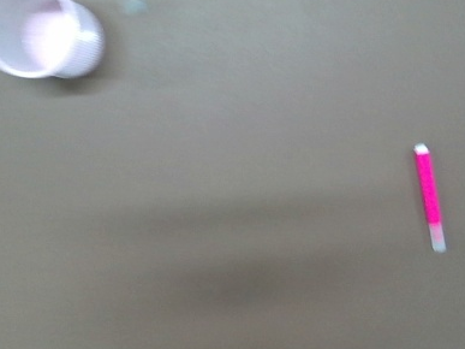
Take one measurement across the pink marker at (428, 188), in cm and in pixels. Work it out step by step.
True size ≈ 14.0 cm
Endpoints: (420, 143), (440, 252)
Size in the image = √((440 − 420)² + (252 − 143)²) = 111 px
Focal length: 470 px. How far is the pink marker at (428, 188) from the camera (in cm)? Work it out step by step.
Distance = focal length × true size / size in the image = 470 × 14.0 / 111 = 59.3 cm
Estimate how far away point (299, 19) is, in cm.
50.8
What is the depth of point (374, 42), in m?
0.517
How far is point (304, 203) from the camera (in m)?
0.557
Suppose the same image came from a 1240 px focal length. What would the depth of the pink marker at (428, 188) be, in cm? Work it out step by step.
Distance = focal length × true size / size in the image = 1240 × 14.0 / 111 = 156.4 cm
